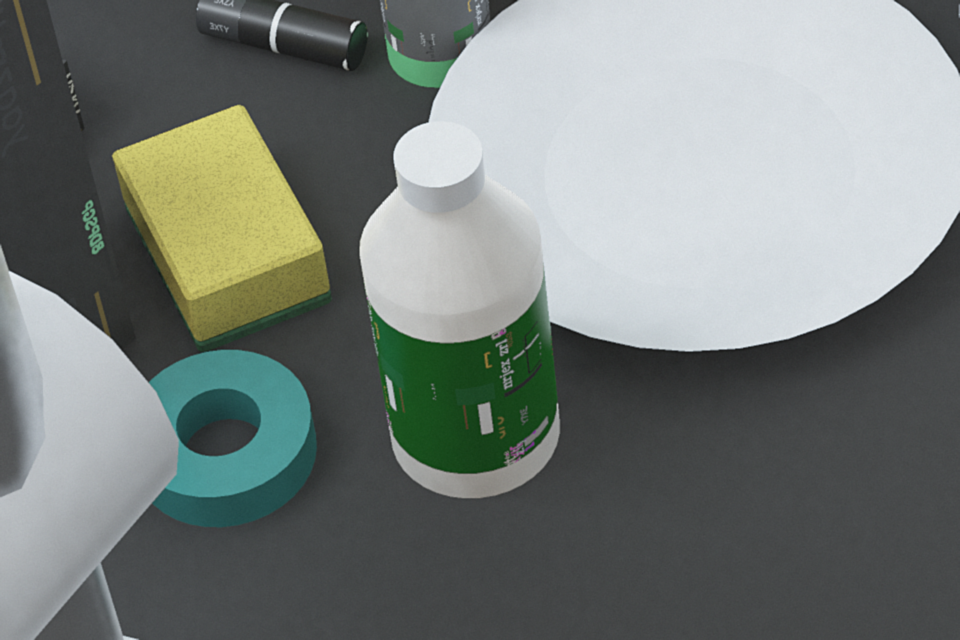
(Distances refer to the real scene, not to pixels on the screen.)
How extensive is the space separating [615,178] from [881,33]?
12.5 centimetres

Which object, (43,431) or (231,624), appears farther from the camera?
(231,624)

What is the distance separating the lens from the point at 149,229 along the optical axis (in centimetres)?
120.0

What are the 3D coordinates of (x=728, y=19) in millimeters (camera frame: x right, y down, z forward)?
(102, -124, 1277)

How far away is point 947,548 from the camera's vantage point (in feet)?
3.653

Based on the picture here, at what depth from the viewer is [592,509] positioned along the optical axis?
1.137m

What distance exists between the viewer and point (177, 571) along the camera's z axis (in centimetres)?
113.4

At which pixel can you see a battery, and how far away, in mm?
(286, 30), 1282 mm

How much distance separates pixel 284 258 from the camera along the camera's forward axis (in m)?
1.181

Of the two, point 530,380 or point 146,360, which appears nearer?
point 530,380

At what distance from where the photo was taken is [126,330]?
1198 millimetres

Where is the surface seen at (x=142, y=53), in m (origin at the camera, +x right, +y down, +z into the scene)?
(-0.142, -0.112, 1.306)

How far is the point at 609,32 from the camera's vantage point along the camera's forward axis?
50.25 inches

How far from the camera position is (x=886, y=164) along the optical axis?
4.006 feet

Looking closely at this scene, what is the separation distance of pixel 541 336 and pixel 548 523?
7.6cm

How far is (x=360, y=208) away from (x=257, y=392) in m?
0.113

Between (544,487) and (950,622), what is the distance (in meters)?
0.158

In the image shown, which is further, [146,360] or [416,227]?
[146,360]
